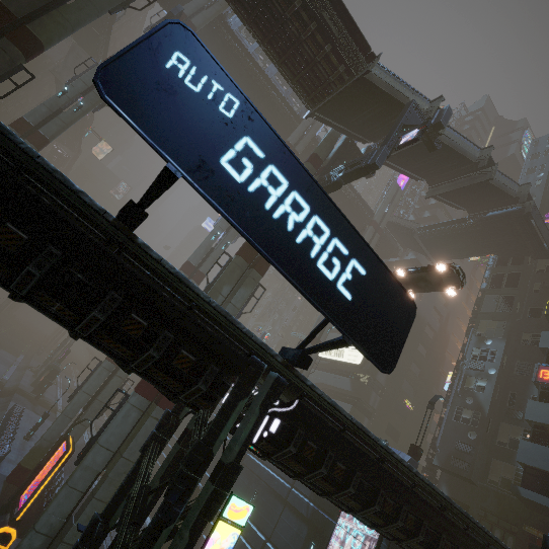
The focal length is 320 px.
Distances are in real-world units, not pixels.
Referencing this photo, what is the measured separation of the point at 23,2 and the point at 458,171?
1186 inches

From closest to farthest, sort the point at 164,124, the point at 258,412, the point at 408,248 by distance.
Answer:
the point at 164,124
the point at 258,412
the point at 408,248

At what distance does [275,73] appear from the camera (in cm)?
3752

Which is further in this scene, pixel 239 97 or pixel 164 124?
pixel 239 97

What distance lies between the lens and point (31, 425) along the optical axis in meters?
32.0

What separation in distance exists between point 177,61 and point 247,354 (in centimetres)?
605

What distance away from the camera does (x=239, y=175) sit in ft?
18.2

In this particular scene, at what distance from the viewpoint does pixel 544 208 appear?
37.6 m

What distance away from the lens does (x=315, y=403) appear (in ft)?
32.1

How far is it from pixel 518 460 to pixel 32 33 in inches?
1455

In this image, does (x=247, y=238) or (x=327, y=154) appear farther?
(x=327, y=154)

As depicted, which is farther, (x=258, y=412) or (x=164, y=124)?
(x=258, y=412)

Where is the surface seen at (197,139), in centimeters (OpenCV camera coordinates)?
(-125, -217, 517)

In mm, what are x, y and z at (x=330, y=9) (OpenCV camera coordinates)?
(2976, -14093, 17126)

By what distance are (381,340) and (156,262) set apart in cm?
509

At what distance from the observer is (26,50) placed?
14389 millimetres

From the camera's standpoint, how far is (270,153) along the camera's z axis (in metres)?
5.95

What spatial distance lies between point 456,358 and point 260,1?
168ft

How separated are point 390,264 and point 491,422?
1069 inches

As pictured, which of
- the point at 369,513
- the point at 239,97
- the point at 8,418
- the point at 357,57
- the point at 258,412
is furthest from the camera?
the point at 8,418

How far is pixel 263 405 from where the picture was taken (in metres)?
8.62

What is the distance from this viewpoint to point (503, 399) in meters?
27.9

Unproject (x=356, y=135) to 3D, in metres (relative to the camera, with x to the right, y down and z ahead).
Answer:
(6.11, -10.48, 24.32)
